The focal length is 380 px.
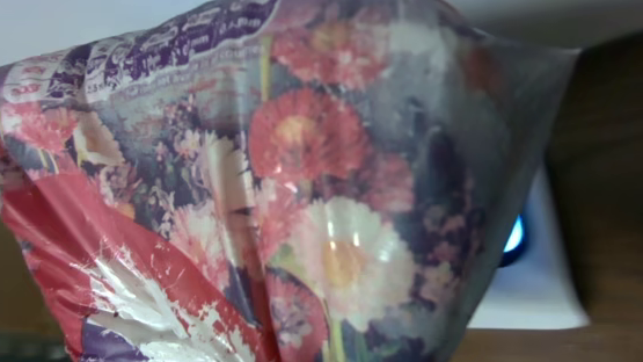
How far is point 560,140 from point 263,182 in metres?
0.227

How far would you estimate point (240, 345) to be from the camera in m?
0.066

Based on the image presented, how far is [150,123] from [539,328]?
8.52 inches

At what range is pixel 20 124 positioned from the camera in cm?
8.3

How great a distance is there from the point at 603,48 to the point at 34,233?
294 millimetres

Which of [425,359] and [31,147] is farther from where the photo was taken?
[31,147]

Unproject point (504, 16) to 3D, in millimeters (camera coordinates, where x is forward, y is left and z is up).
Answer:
(209, -104, 93)

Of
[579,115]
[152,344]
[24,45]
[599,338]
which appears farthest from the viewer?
[24,45]

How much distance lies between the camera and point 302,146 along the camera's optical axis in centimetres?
6.2

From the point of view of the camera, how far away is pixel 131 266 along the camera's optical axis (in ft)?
0.250

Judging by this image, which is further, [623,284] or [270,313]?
[623,284]

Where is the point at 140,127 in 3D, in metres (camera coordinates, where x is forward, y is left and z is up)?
(0.072, 0.034, 0.010)

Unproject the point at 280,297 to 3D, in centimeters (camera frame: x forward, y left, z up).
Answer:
(6.2, 0.7, -1.9)

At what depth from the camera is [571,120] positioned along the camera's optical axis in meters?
0.226

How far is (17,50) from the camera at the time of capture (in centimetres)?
28.4

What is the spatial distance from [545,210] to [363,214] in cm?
20.2

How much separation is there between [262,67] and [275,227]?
0.028 metres

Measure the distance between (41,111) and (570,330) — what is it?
23.7 cm

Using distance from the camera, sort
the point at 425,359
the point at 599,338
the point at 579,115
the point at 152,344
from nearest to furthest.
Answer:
the point at 425,359
the point at 152,344
the point at 599,338
the point at 579,115

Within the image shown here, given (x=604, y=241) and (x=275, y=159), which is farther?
(x=604, y=241)

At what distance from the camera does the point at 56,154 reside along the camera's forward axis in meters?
0.080

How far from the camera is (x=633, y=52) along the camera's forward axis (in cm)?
21.6

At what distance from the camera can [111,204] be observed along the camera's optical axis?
0.076 meters
